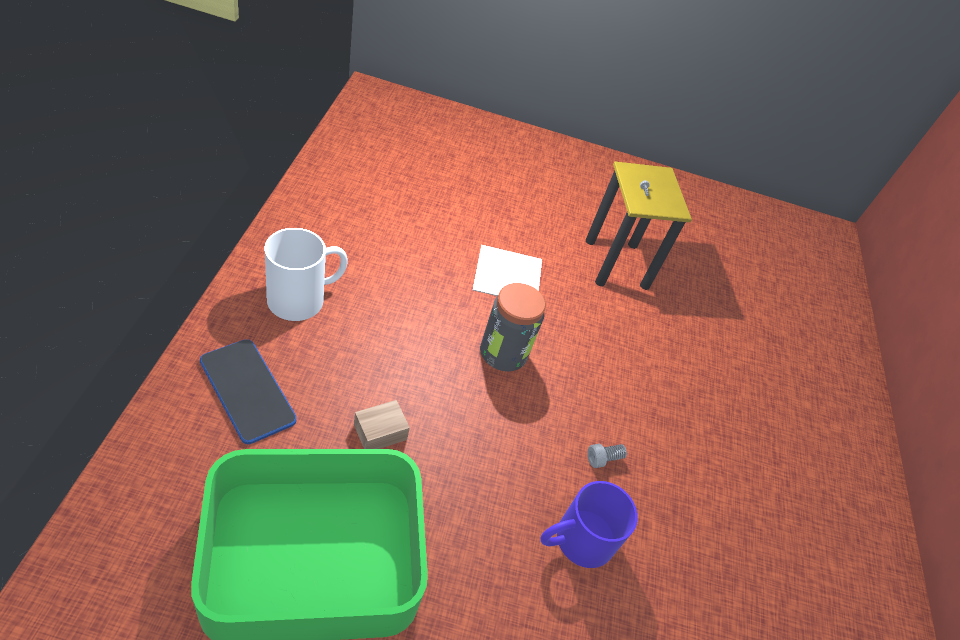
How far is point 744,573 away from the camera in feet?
3.044

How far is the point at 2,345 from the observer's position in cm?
193.5

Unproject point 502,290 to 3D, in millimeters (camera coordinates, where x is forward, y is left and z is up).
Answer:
(994, -31, 40)

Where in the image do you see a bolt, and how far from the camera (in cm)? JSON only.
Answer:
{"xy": [605, 454], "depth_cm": 96.7}

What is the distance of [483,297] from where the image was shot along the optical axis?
114.6 cm

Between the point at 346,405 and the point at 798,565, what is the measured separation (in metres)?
0.629

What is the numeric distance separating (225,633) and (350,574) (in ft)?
0.485

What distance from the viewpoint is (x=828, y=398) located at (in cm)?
115.0

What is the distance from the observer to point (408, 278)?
3.745 feet

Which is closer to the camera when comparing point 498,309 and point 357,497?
point 357,497

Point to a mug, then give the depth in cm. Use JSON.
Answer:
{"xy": [298, 284], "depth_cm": 98.9}

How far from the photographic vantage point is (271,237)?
0.996 m

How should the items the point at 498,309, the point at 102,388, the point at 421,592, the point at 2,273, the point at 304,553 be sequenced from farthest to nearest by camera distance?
the point at 2,273 > the point at 102,388 > the point at 498,309 > the point at 304,553 > the point at 421,592

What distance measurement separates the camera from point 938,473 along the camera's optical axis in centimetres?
100.9

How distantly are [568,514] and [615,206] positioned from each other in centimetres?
67.3

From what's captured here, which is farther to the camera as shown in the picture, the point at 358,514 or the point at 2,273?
the point at 2,273

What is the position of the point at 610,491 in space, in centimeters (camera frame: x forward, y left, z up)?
(89.0, -15.9, -21.0)

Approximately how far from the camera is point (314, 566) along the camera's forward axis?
0.827m

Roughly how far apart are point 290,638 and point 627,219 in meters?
0.728
